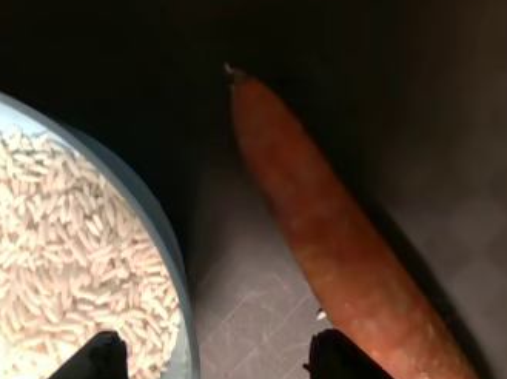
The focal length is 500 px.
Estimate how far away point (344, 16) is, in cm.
12.8
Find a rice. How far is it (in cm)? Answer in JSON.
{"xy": [22, 264], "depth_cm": 13.3}
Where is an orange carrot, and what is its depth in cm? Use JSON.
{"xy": [372, 299], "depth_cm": 11.6}
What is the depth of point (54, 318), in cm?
13.2
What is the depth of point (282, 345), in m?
0.15
